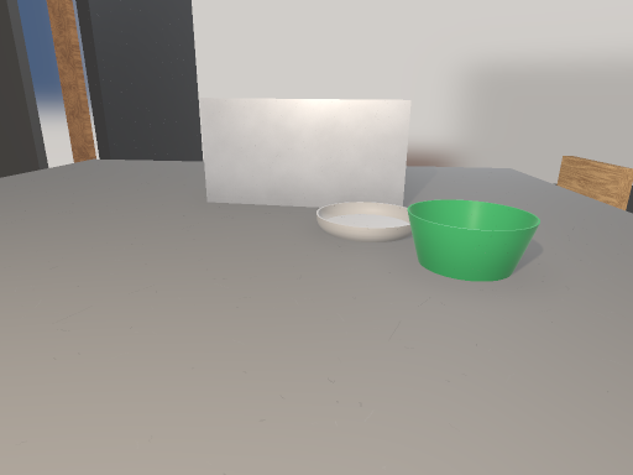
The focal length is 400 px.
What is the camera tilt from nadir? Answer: 72°
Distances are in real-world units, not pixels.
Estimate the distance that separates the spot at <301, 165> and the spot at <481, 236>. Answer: 26.1 centimeters
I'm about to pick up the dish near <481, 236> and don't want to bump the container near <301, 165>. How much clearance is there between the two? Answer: 11.9 centimeters
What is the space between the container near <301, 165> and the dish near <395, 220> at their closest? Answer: 2.8 centimeters
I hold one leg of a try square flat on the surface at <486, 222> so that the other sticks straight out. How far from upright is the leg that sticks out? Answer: 74°
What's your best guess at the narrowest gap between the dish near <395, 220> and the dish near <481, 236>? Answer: 2.1 centimeters
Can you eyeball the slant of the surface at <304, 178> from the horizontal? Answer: 90°
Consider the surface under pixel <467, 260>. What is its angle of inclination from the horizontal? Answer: 74°
